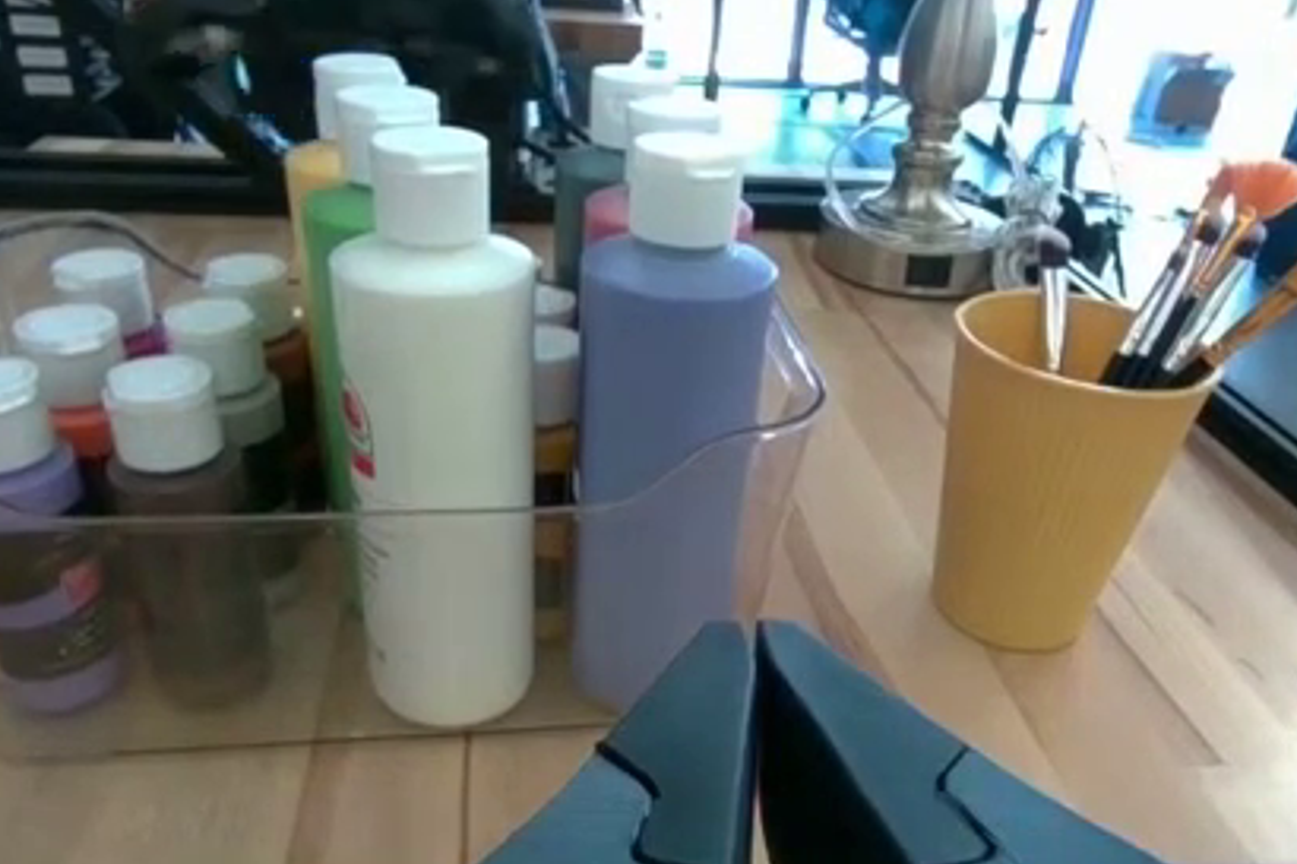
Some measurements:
From the image, the width of the white bottle at (431, 280) is estimated at 44mm.
The white bottle at (431, 280) and the lilac bottle at (675, 283) sit about 56mm from each other.
In camera coordinates, the white bottle at (431, 280) has a depth of 229mm.
